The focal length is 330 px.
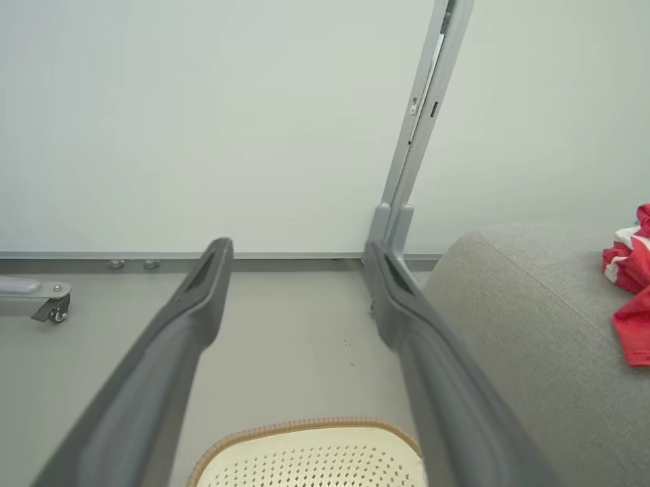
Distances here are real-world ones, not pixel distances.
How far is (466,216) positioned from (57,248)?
3.462 feet

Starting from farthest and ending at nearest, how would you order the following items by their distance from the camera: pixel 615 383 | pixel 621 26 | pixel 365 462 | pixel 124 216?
pixel 621 26 > pixel 124 216 > pixel 365 462 > pixel 615 383

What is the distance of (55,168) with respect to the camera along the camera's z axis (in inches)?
24.01

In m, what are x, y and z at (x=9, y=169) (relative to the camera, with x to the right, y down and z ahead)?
(-0.634, -0.149, 0.583)

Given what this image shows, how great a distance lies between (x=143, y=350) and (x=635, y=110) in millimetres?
1301

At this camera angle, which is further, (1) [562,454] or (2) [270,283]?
(2) [270,283]

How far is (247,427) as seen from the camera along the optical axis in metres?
0.558

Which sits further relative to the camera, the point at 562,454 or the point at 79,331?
the point at 79,331

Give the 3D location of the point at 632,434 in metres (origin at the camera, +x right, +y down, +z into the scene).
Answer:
(0.320, 0.200, 0.364)

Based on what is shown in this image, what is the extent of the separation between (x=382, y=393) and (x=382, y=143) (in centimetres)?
54.6

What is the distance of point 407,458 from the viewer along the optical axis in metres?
0.447

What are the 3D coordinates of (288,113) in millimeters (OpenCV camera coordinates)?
(-77, -276, 692)

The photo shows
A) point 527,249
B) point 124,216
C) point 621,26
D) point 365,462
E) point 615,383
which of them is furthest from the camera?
point 621,26

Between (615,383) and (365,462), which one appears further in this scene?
(365,462)

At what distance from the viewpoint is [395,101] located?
745 millimetres

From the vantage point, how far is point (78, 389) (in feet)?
1.778

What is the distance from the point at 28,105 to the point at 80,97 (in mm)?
97

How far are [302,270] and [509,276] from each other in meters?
0.543

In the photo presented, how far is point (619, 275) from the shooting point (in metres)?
0.463

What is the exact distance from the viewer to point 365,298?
0.897 metres

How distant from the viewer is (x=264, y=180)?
0.756m

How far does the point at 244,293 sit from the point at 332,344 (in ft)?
0.823

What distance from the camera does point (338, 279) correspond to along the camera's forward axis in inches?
37.36
